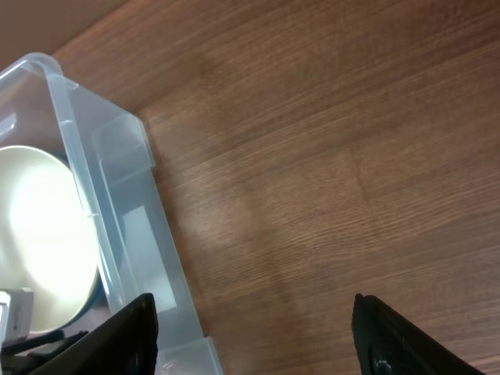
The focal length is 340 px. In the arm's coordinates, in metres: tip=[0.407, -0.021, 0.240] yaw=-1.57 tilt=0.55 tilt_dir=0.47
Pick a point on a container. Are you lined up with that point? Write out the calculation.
Container: at (31, 108)
Going straight down, the gripper lands at: (331, 236)
Gap right in the image ≈ -0.274 m
Gap up in the image ≈ 0.119 m
Image right, in the arm's axes = (cos(yaw), sin(yaw)) = (cos(-1.57), sin(-1.57)) = (0.001, -1.000)
Image up, in the arm's axes = (-sin(yaw), cos(yaw)) = (1.000, 0.001)
Move = gap right × image right + gap up × image up = -0.274 × (0.001, -1.000) + 0.119 × (1.000, 0.001) = (0.119, 0.274) m
Goal = tip + move = (0.407, -0.021) + (0.119, 0.274) = (0.526, 0.253) m
Distance to move = √(0.119² + 0.274²) = 0.299 m
Lined up (within 0.02 m)? 0.299 ≥ 0.02, so no
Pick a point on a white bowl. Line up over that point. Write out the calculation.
White bowl: at (24, 235)
Going straight down, the gripper lands at: (331, 236)
Gap right in the image ≈ -0.361 m
Gap up in the image ≈ -0.010 m
Image right, in the arm's axes = (cos(yaw), sin(yaw)) = (cos(-1.57), sin(-1.57)) = (0.001, -1.000)
Image up, in the arm's axes = (-sin(yaw), cos(yaw)) = (1.000, 0.001)
Move = gap right × image right + gap up × image up = -0.361 × (0.001, -1.000) + (-0.010) × (1.000, 0.001) = (-0.010, 0.361) m
Goal = tip + move = (0.407, -0.021) + (-0.010, 0.361) = (0.397, 0.340) m
Distance to move = √((-0.010)² + 0.361²) = 0.361 m
Lined up before moving (within 0.02 m)? 0.361 ≥ 0.02, so no
